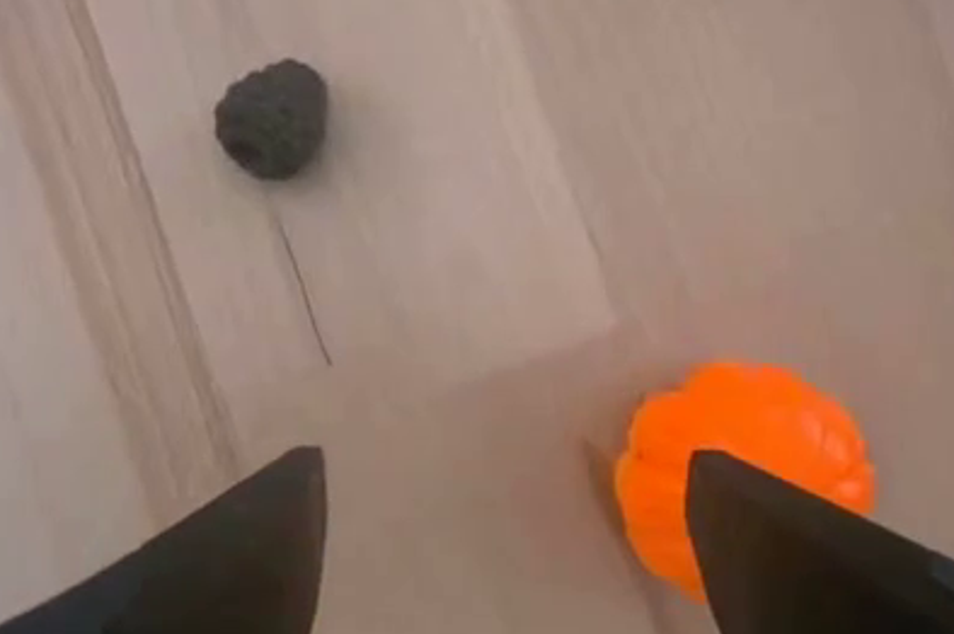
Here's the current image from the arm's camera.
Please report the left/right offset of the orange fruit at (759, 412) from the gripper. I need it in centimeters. 5.1cm to the right.
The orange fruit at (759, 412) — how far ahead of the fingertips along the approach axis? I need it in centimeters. 4.7cm.
